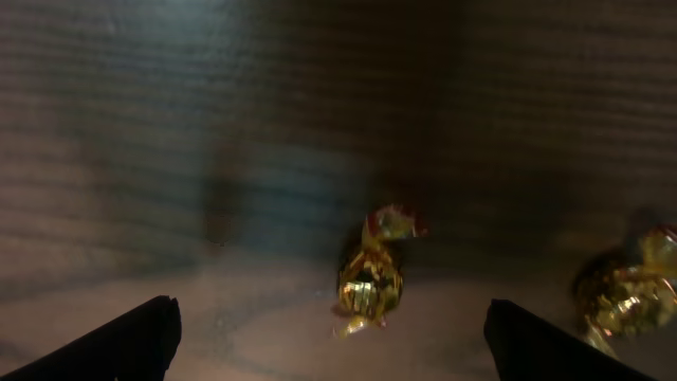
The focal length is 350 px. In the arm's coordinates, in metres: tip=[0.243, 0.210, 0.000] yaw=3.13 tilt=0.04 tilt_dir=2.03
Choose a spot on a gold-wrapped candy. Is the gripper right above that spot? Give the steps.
Gold-wrapped candy: at (369, 277)
Spot straight below the gripper: (337, 293)
Gap right in the image ≈ 0.009 m
Gap up in the image ≈ 0.007 m
Image right, in the arm's axes = (cos(yaw), sin(yaw)) = (cos(3.13), sin(3.13)) = (-1.000, 0.012)
Image up, in the arm's axes = (-sin(yaw), cos(yaw)) = (-0.012, -1.000)
Move = gap right × image right + gap up × image up = 0.009 × (-1.000, 0.012) + 0.007 × (-0.012, -1.000) = (-0.009, -0.007) m
New position = tip + move = (0.243, 0.210) + (-0.009, -0.007) = (0.234, 0.203) m
Length of the move = √((-0.009)² + (-0.007)²) = 0.011 m
Lined up (within 0.02 m)? 0.011 < 0.02, so yes
